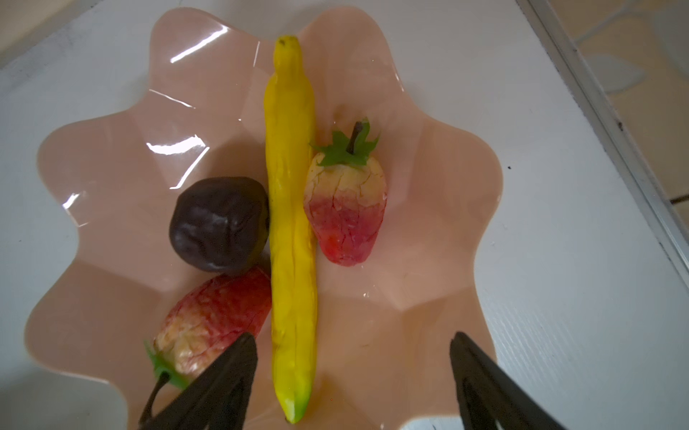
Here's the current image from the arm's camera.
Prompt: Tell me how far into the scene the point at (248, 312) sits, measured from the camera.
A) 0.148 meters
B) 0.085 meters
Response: A

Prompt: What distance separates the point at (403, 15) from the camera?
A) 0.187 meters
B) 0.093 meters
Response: A

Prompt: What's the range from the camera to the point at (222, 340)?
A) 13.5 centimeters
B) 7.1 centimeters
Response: A

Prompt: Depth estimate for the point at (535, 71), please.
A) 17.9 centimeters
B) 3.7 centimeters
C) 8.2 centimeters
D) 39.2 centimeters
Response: A

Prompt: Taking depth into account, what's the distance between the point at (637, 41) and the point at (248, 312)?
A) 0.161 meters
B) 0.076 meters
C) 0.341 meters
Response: C

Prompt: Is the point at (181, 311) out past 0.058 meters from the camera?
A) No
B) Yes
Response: B

